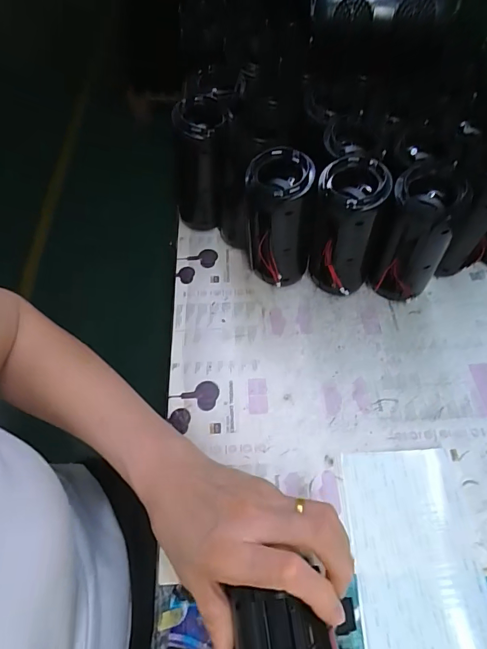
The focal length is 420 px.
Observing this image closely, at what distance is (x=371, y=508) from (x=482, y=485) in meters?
0.10

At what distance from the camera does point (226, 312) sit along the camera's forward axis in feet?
1.51

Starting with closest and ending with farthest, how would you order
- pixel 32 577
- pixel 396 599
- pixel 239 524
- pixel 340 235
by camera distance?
pixel 32 577 → pixel 239 524 → pixel 396 599 → pixel 340 235

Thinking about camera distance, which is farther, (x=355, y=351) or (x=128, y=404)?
(x=355, y=351)

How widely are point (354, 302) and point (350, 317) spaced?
23mm

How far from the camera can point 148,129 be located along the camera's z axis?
3.418ft

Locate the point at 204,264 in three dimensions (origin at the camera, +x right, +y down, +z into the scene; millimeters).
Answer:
(-47, -73, 500)

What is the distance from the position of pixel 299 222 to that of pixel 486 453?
267mm

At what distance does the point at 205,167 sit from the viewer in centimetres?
48.9

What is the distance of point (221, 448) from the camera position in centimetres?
37.7

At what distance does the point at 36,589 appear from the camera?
0.747ft

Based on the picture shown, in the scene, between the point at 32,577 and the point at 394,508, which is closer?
the point at 32,577

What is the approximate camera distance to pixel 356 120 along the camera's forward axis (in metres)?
0.42

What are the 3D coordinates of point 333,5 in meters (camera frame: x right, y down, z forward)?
(0.093, -0.330, 0.430)

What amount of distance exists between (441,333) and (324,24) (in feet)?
1.15

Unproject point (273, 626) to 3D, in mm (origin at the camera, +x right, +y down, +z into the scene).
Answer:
(19, 189, 260)

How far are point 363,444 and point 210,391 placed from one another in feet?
0.49

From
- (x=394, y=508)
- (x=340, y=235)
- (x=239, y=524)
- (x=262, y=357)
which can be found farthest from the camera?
(x=262, y=357)

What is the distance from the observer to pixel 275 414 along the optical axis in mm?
396

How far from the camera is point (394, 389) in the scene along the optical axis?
0.41 meters

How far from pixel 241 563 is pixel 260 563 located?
13mm

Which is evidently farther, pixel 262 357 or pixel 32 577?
pixel 262 357

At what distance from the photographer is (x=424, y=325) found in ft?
1.47
